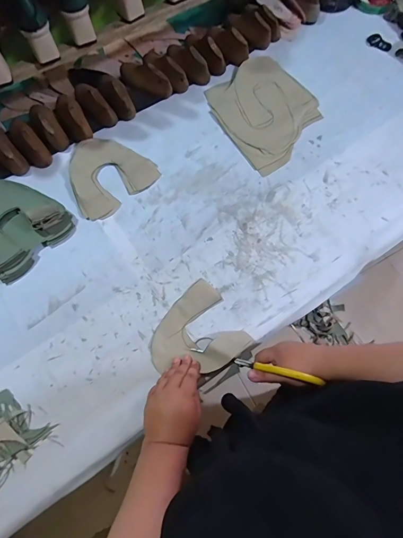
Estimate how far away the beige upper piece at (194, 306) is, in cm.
56.8
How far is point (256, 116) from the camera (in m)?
0.740
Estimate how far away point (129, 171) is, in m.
0.684
